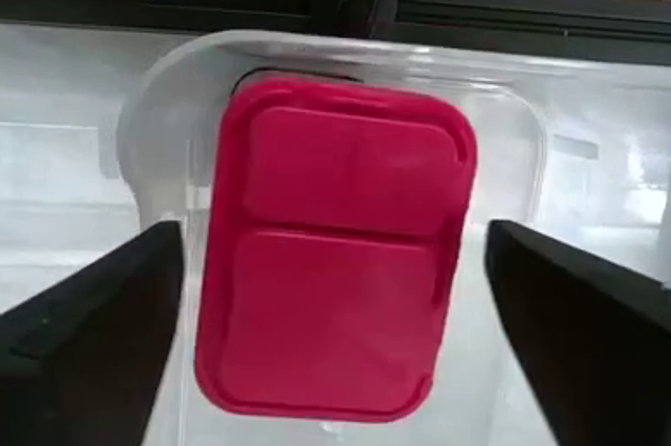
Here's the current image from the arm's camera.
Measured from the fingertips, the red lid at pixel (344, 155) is 0.7 in away.
